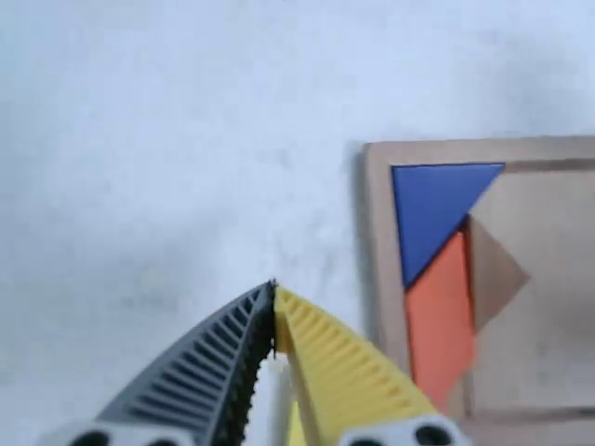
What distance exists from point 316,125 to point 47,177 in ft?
0.362

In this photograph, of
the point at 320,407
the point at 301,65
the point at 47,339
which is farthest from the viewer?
the point at 301,65

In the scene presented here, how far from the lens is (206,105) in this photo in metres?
0.176

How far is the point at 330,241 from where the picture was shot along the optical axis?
0.171m

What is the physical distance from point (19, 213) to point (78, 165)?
2.9cm

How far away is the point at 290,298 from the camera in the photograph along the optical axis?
0.122m

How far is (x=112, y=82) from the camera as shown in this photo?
175mm

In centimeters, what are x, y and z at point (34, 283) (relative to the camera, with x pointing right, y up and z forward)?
(-10.1, -2.3, 16.3)

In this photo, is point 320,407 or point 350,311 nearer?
point 320,407

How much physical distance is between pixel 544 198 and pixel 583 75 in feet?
0.201

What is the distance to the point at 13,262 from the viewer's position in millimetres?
163

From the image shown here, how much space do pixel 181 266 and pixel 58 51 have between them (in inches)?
4.10

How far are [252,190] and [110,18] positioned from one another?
0.096 meters

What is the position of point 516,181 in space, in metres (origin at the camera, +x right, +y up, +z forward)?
(0.093, 0.018, 0.179)

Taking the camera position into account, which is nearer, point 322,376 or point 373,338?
point 322,376

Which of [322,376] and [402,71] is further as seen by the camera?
[402,71]

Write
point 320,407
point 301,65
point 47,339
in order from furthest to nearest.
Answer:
point 301,65, point 47,339, point 320,407

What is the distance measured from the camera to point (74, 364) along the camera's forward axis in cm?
16.0

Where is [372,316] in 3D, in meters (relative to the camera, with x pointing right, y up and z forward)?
(0.030, -0.037, 0.169)

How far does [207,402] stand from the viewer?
3.23 inches

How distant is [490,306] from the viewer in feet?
0.559

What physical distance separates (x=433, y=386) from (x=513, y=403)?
3.4cm

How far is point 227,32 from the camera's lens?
181 mm
